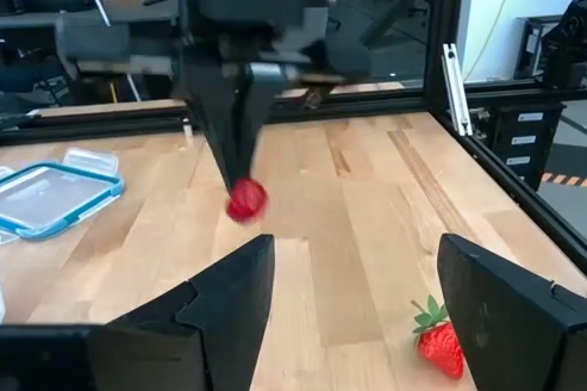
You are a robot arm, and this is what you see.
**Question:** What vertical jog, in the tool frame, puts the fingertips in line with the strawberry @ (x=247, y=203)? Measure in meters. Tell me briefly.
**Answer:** You'd move 0.027 m down.

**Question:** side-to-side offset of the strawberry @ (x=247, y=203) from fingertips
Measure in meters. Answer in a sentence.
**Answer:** The TCP must translate sideways to align with the strawberry @ (x=247, y=203), by 0.054 m left.

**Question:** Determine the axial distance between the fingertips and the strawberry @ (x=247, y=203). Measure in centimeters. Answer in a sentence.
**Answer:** The axial distance from the jaws to the strawberry @ (x=247, y=203) is 10.4 cm.

